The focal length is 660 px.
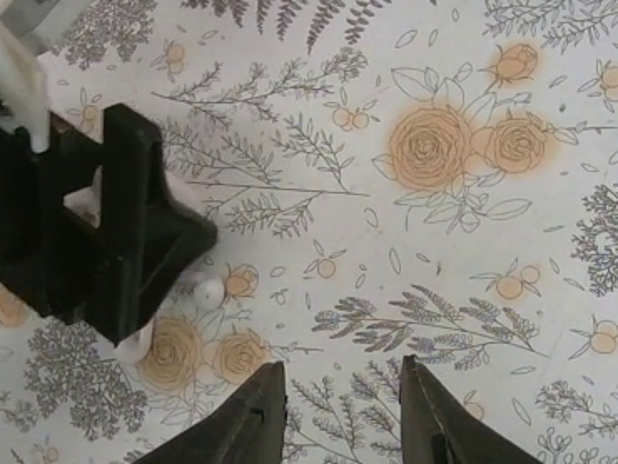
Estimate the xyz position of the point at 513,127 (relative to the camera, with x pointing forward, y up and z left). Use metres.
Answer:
(0.309, 0.049, -0.097)

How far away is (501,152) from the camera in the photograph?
0.309 m

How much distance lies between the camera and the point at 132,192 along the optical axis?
239 mm

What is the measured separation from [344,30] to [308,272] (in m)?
0.125

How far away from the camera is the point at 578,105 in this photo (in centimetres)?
30.1

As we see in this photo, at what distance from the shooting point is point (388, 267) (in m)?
0.318

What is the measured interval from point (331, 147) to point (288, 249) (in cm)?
5.6

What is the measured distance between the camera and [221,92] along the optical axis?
363 mm

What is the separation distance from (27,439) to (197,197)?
16.9 centimetres

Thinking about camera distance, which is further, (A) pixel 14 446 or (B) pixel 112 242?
(A) pixel 14 446

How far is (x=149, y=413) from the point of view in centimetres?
34.7

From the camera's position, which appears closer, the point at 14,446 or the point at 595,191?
the point at 595,191

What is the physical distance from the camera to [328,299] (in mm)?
325

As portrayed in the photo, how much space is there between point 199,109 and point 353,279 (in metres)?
0.128

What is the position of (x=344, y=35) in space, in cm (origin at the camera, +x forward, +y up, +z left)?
(34.5, 10.0, -1.9)

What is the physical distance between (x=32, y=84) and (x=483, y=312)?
0.674 feet

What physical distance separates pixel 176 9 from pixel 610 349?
28.9 centimetres

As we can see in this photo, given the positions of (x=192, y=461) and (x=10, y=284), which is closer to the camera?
(x=192, y=461)

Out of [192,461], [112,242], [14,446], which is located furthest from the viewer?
[14,446]

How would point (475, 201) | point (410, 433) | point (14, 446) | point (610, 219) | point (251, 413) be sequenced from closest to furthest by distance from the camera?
point (251, 413), point (410, 433), point (610, 219), point (475, 201), point (14, 446)

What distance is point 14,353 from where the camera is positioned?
14.99 inches

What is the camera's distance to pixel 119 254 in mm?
254

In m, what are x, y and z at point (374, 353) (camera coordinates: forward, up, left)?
(0.313, -0.059, -0.032)
